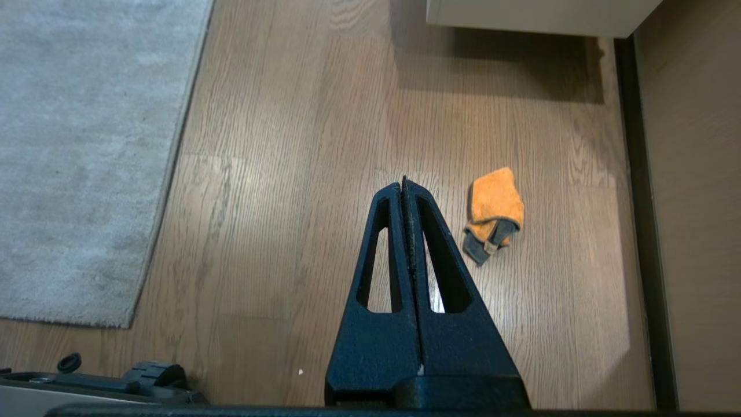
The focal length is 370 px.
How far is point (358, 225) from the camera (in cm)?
68.9
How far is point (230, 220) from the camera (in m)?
0.69
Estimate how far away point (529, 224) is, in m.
0.69
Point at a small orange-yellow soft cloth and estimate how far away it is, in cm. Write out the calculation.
Pixel: (494, 209)
Opposite edges: (467, 213), (524, 219)
Size in the image = √((524 − 467)² + (219 − 213)²) = 57 px
Actual size ≈ 10.1 cm
Distance from the camera = focal length × actual size / size in the image = 370 × 10.1 / 57 = 65.6 cm
